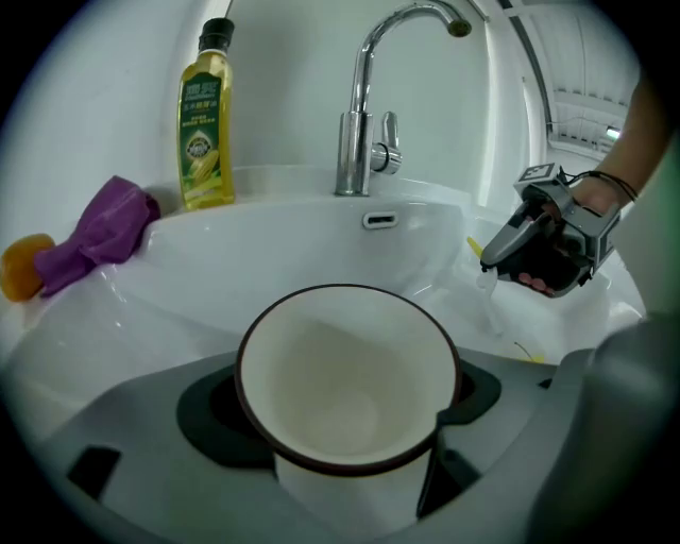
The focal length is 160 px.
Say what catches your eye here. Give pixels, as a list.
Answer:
- tap (361,104)
- cup (345,388)

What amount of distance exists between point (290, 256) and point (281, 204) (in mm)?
46

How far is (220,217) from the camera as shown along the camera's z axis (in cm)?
10.3

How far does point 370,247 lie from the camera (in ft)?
0.592

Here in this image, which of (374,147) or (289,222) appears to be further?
(374,147)

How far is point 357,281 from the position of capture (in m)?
0.186

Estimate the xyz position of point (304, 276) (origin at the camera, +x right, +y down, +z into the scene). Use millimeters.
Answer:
(-37, 7, 153)

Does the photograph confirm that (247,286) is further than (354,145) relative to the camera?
No

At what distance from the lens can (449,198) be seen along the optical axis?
0.361 metres

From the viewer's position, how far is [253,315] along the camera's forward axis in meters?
0.137

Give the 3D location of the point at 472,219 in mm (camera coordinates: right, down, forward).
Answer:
(280, -109, 282)

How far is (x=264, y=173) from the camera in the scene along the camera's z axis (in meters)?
0.172

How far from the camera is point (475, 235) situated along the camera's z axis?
0.286m

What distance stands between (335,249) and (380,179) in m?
0.177

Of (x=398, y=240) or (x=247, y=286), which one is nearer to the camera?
(x=247, y=286)

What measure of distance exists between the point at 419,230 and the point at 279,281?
194mm

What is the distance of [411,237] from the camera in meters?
0.210

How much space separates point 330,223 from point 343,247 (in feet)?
0.092
